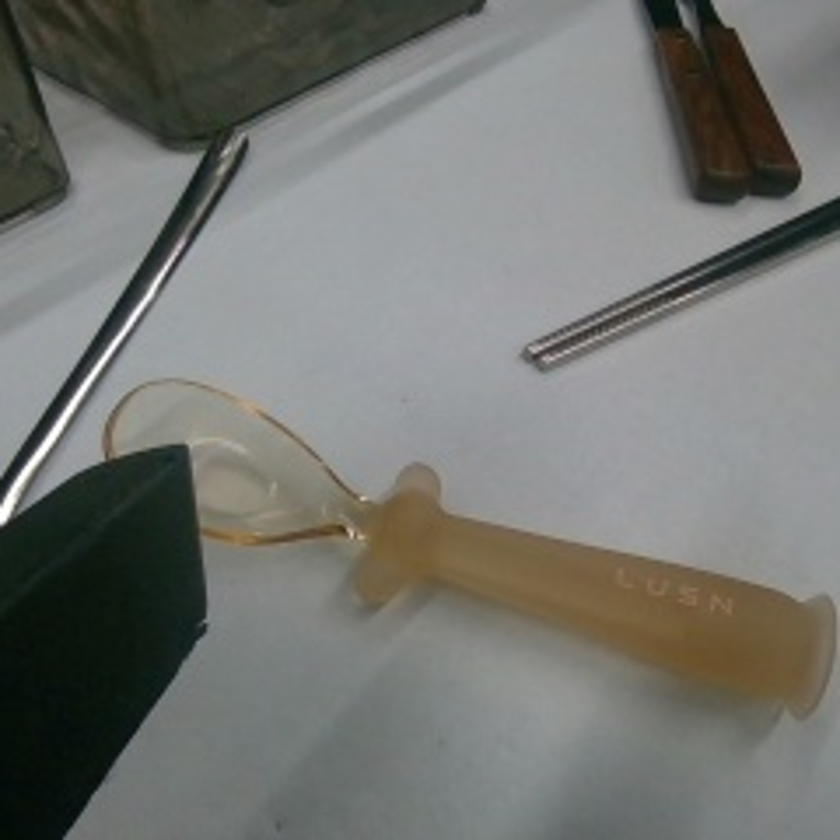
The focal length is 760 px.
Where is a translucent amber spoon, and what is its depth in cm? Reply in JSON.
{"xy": [715, 628], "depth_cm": 12.4}
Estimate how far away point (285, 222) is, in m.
0.200
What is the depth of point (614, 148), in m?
0.241
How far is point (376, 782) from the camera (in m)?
0.119
